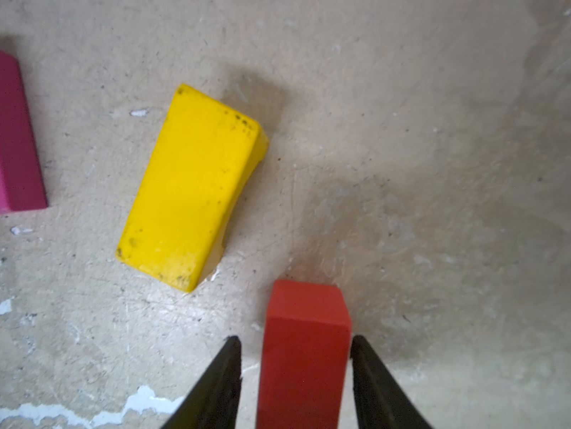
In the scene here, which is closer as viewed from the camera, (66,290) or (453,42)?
(453,42)

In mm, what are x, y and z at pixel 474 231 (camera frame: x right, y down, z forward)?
(83, 7, 103)

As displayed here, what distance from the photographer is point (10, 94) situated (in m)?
0.101

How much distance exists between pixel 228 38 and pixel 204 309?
11.1cm

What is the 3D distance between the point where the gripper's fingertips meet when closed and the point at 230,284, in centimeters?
3.9

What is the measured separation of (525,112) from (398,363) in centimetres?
11.7

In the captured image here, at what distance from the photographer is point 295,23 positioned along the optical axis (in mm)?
99

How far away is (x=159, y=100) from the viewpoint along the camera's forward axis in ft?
0.344

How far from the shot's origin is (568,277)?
103mm

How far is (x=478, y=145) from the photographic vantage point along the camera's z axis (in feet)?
0.326

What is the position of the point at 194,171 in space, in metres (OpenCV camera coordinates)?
(-0.028, -0.013, 0.078)

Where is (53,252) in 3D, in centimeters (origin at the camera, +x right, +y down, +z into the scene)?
(-10.5, 1.6, 11.4)

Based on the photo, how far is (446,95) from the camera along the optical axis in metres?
0.098

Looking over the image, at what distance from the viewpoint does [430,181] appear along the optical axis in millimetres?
102

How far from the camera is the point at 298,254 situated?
10.8 centimetres

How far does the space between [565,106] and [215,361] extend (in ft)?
0.546

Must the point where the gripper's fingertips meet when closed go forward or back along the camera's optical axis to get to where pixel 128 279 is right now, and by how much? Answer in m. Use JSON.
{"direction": "forward", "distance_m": 0.019}

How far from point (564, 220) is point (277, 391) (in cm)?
13.8

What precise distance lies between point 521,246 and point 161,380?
17.6 centimetres

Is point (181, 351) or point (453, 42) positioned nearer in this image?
point (453, 42)

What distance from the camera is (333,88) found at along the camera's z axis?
0.100 m

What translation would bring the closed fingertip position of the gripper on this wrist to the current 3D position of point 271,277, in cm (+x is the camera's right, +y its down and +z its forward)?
(-0.9, -2.3, 1.6)

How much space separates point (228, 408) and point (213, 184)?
0.071m

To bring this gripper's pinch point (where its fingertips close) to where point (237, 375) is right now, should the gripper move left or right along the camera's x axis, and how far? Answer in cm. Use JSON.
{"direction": "left", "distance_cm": 2.1}
